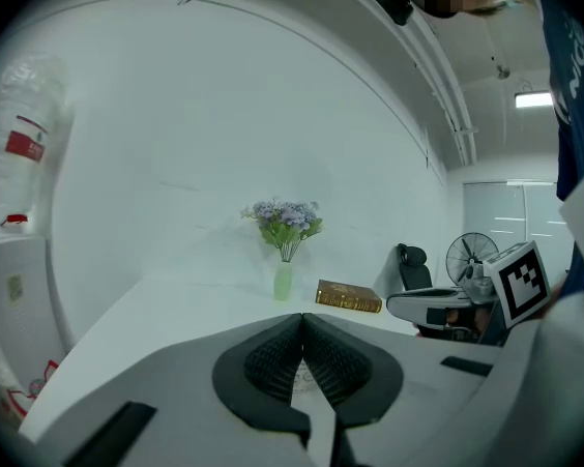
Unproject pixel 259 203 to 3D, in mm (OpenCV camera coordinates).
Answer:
(-90, -83, 424)

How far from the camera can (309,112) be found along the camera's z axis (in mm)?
641

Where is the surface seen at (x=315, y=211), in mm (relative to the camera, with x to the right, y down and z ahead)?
(74, -70, 494)

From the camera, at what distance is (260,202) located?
1.391ft

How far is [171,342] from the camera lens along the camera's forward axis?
20.0cm

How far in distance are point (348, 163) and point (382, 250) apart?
2.041ft

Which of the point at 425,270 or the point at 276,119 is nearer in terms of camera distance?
the point at 276,119

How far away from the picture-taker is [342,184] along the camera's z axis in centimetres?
75.3

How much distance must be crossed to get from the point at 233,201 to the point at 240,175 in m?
0.097

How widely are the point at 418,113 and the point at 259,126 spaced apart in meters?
2.383

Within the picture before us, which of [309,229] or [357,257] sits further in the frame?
[357,257]

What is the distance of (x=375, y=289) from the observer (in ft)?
3.141

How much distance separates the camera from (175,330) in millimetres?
232

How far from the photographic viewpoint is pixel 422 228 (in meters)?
1.383

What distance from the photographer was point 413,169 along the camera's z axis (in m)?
1.220

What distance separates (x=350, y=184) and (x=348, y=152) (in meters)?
0.182

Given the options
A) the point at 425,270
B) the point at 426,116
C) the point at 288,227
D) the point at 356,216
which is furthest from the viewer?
the point at 426,116

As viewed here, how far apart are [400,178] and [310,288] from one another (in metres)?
1.131

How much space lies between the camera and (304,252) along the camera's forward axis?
0.668 metres

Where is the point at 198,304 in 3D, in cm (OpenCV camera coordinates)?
(-24.4, 18.2, 35.0)

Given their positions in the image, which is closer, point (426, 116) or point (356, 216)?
point (356, 216)

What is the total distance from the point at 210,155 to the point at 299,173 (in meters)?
0.348

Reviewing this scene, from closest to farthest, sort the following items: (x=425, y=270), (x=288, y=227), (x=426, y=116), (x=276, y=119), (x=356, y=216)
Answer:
(x=288, y=227)
(x=276, y=119)
(x=356, y=216)
(x=425, y=270)
(x=426, y=116)
